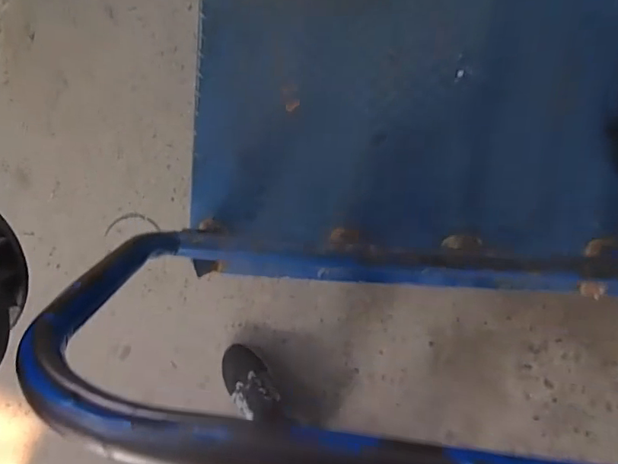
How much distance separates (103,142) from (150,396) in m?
0.64

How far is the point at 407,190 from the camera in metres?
0.94

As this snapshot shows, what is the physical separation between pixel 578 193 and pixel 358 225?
14.72 inches

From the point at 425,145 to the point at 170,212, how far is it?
59.1 cm

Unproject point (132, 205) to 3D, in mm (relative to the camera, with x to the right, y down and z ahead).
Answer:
(-442, -66, 1176)

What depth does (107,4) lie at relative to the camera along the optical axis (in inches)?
45.44

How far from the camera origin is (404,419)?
3.856ft

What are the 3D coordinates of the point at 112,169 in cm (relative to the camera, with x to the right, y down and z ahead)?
(-49.4, -15.7, 117.6)

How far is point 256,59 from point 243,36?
54 mm

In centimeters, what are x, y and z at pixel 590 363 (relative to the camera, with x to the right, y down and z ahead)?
(58.2, 28.1, 120.4)

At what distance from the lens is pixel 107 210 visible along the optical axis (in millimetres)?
1176

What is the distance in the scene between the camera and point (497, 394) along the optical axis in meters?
1.20

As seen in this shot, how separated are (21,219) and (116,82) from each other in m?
0.42

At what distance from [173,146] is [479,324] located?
81.1cm

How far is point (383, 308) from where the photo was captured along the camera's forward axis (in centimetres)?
119.0

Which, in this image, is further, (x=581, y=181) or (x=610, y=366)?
(x=610, y=366)

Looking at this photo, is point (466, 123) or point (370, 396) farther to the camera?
point (370, 396)

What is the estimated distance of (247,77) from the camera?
960mm

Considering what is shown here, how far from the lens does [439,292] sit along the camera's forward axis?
3.883ft

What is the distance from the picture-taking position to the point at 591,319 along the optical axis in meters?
1.20

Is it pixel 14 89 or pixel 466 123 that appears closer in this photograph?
pixel 466 123
